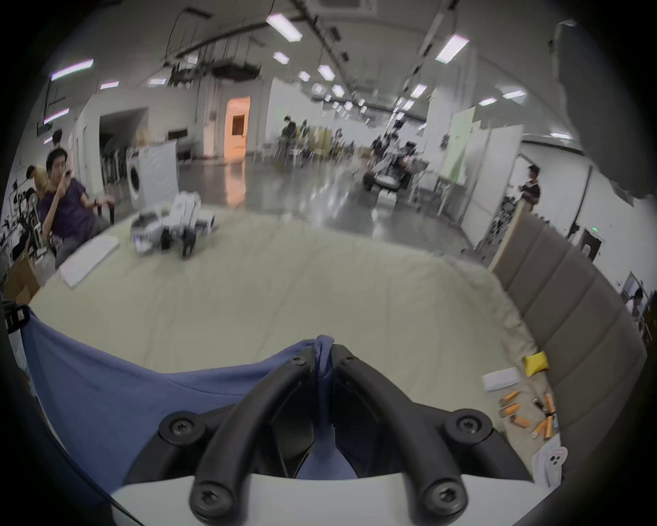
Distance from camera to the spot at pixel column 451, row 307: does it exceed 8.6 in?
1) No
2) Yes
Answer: 2
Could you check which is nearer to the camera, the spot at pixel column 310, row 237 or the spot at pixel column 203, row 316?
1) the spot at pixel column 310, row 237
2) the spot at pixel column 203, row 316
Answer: 2
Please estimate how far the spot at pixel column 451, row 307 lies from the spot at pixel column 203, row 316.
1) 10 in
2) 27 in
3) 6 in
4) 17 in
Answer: 2
